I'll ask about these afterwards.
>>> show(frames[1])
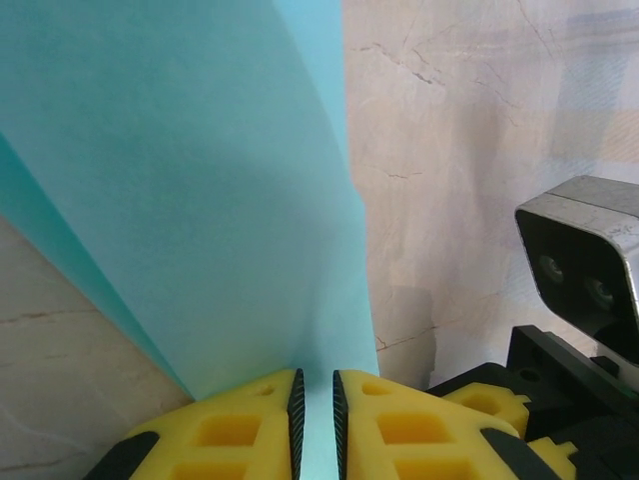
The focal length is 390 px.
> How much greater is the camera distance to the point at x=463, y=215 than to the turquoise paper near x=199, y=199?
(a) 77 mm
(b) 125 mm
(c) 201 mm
(a) 77 mm
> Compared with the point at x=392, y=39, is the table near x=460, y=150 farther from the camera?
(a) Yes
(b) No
(a) Yes
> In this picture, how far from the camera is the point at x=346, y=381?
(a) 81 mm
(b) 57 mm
(a) 81 mm
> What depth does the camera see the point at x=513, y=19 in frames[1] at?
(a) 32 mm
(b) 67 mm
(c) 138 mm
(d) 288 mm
(c) 138 mm
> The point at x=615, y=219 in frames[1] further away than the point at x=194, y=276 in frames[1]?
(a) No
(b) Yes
(b) Yes
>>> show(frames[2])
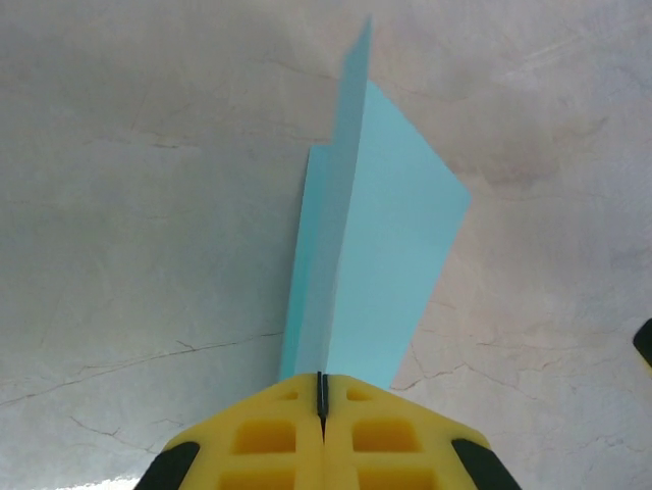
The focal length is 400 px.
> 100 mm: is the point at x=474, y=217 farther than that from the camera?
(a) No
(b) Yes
(b) Yes
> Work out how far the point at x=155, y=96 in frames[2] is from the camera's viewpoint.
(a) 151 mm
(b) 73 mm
(a) 151 mm
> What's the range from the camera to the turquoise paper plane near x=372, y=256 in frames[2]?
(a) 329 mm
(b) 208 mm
(b) 208 mm
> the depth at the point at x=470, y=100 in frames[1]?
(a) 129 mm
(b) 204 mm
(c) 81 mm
(a) 129 mm
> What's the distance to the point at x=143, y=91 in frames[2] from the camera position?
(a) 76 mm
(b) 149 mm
(b) 149 mm
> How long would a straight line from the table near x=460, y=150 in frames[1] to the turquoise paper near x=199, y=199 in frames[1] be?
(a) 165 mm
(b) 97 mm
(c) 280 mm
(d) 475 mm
(b) 97 mm
